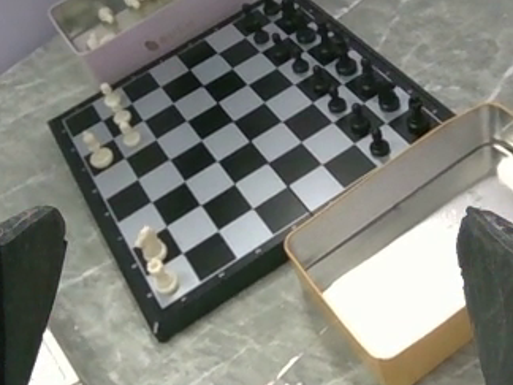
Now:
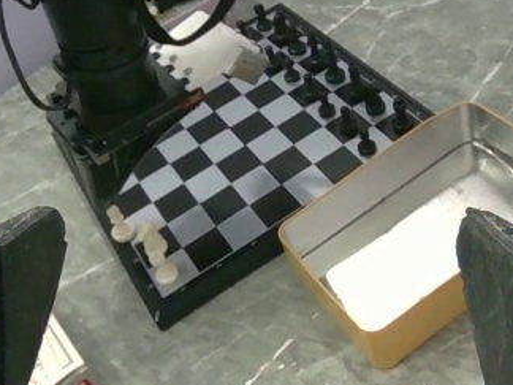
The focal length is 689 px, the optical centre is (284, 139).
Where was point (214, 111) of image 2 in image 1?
[218, 103]
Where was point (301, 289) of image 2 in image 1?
[308, 301]
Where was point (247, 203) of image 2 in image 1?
[252, 206]
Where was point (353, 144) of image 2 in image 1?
[365, 144]
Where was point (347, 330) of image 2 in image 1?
[357, 350]
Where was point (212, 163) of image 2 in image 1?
[215, 161]
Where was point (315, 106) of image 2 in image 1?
[325, 101]
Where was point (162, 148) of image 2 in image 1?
[162, 142]
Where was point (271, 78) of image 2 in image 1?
[278, 67]
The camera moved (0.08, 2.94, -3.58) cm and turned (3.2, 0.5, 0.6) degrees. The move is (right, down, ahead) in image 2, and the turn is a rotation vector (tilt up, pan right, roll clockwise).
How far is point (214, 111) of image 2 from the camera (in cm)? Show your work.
Match in image 1: (218, 103)
Lens distortion: small
Without the rotation = (218, 103) rotated by (-3.2, -0.5, -0.6) degrees = (212, 142)
Parallax in y = 142 - 111 = 31 px
Pixels from centre = 142 - 139 = 3 px
Depth = (focal length * move down - pixels from centre * move ahead) / parallax = (689 * 2.94 - 3 * (-3.58)) / 31 = (2025.66 - (-10.74)) / 31 = 2036.4 / 31 = 65.7 cm
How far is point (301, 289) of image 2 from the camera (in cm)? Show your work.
Match in image 1: (308, 301)
Lens distortion: small
Without the rotation = (308, 301) rotated by (-3.2, -0.5, -0.6) degrees = (304, 342)
Parallax in y = 342 - 289 = 53 px
Pixels from centre = 342 - 139 = 203 px
Depth = (focal length * move down - pixels from centre * move ahead) / parallax = (689 * 2.94 - 203 * (-3.58)) / 53 = (2025.66 - (-726.74)) / 53 = 2752.4 / 53 = 51.9 cm
